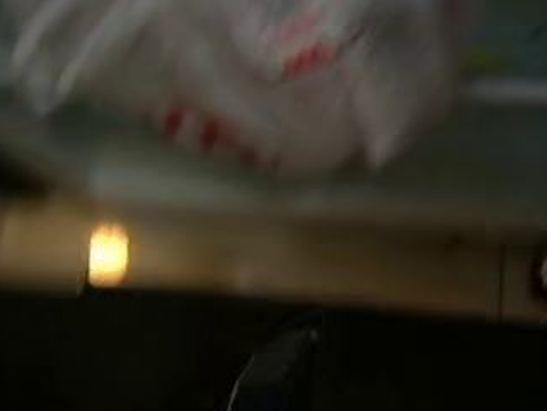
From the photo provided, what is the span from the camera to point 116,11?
1.163ft

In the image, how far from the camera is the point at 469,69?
17.19 inches

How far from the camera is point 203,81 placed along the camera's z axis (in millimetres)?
365

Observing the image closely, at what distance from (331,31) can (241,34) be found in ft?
0.14

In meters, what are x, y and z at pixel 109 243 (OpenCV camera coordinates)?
(-0.184, 0.043, 0.818)

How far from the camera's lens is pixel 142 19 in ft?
1.15

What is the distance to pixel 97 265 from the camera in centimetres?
81.4

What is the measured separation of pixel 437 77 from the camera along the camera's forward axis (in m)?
0.36

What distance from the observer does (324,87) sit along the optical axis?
0.35m

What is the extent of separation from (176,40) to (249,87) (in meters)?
0.04

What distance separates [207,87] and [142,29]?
0.04 m

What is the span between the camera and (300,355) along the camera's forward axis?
9.6 centimetres

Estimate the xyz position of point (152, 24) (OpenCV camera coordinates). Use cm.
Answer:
(-5.9, -8.9, 35.1)

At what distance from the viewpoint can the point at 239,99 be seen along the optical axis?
36.8 cm

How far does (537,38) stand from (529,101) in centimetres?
5.1

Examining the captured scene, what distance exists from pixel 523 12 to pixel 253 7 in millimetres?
216

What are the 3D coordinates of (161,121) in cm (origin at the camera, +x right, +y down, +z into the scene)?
(-6.4, -4.8, 41.3)

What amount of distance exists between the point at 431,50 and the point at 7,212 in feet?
2.14
